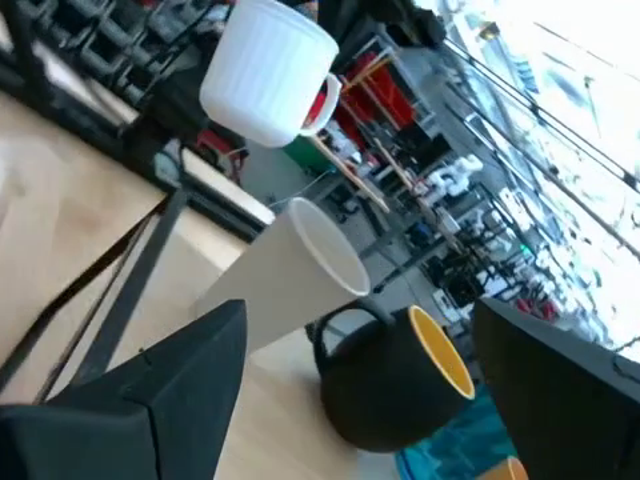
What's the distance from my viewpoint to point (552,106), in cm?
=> ~456.6 centimeters
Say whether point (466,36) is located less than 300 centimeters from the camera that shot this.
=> No
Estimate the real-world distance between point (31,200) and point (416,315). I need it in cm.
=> ~40.4 centimeters
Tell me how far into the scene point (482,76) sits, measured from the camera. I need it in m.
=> ~4.885 meters
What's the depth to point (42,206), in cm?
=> ~45.1 centimeters
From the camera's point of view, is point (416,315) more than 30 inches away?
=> No
